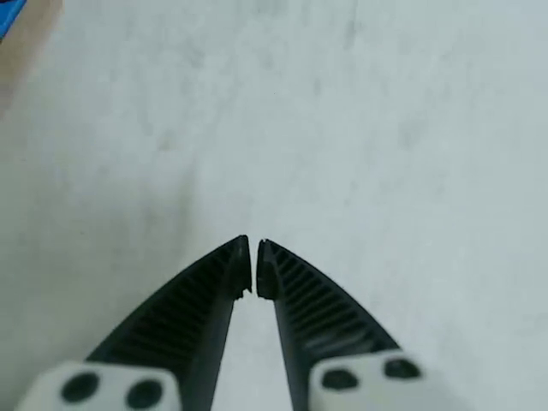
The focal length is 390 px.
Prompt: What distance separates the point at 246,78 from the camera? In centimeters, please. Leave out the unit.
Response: 19.5

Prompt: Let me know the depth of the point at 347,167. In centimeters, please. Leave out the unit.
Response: 19.0

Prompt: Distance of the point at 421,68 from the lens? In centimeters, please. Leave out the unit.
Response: 21.2

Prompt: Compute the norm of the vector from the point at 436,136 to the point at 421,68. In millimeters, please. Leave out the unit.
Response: 40

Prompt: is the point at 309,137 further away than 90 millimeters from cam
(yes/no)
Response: Yes.

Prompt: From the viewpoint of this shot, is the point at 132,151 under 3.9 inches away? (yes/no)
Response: No.

